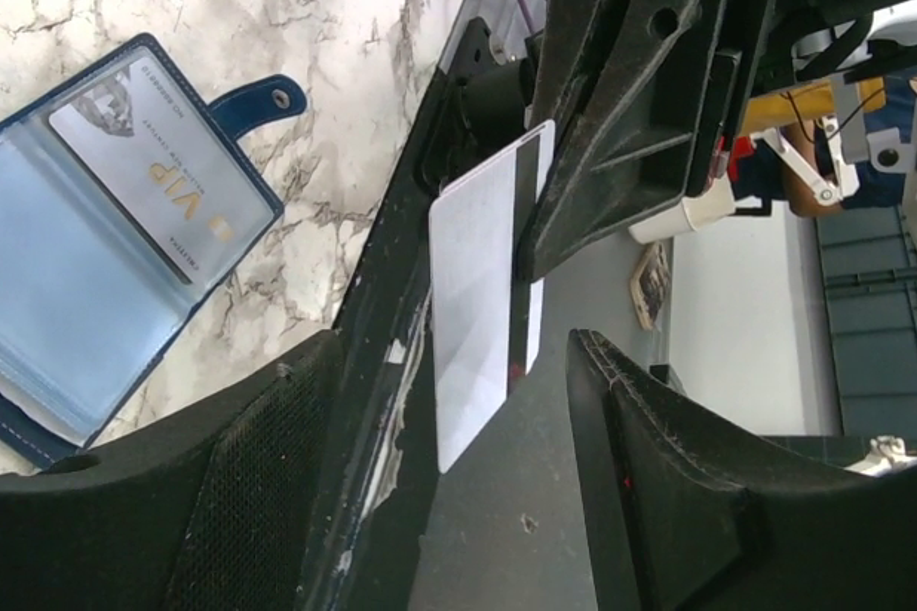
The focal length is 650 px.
With the camera turning leftward, would whatever is at the centre of the current view leave the shot later or earlier than the card holder at (x=21, y=281)?
Answer: earlier
To get rid of the pale grey VIP card at (x=129, y=128) with a single half-width crop, which side should I cut away, right or left?
Answer: left
